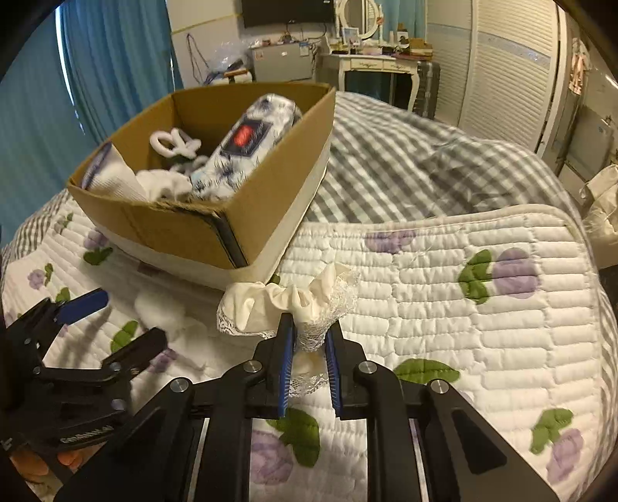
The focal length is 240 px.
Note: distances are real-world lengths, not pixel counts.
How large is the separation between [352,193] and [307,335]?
0.182 m

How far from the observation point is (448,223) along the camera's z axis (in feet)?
0.612

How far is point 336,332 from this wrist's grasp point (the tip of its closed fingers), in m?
0.033

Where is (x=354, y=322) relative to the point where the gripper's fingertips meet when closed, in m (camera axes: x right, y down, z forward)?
(0.033, 0.011, 0.043)

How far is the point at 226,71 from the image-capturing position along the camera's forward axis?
3.679 ft

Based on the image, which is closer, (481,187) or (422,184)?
(481,187)

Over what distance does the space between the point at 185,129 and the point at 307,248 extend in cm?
24.1

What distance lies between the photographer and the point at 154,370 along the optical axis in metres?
0.148

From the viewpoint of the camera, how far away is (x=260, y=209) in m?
0.128

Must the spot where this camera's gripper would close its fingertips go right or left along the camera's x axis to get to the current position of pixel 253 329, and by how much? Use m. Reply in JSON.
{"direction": "left", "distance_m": 0.029}

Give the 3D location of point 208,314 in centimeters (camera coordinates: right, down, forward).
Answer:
(-8.3, 4.6, 18.2)

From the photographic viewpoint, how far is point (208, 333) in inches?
6.81

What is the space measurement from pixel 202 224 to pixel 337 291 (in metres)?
0.070

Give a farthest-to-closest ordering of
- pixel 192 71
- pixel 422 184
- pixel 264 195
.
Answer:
1. pixel 192 71
2. pixel 422 184
3. pixel 264 195

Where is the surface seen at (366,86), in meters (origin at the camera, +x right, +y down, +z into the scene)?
(0.515, -1.550, 1.676)

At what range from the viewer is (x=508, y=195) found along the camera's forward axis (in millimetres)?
153

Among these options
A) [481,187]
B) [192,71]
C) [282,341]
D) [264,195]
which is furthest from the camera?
[192,71]

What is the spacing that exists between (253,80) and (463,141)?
62.03 inches

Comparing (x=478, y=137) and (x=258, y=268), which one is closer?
(x=258, y=268)

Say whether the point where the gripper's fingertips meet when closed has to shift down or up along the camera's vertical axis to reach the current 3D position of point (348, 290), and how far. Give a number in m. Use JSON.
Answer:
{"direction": "up", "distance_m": 0.021}

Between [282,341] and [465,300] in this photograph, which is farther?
[465,300]

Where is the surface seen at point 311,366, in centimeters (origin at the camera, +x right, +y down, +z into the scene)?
(0.2, 5.9, 12.3)

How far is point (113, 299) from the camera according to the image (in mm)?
180

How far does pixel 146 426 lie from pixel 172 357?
0.442 ft

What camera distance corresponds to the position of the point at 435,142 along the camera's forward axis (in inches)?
9.08

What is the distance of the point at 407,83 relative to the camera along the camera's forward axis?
151.6 centimetres
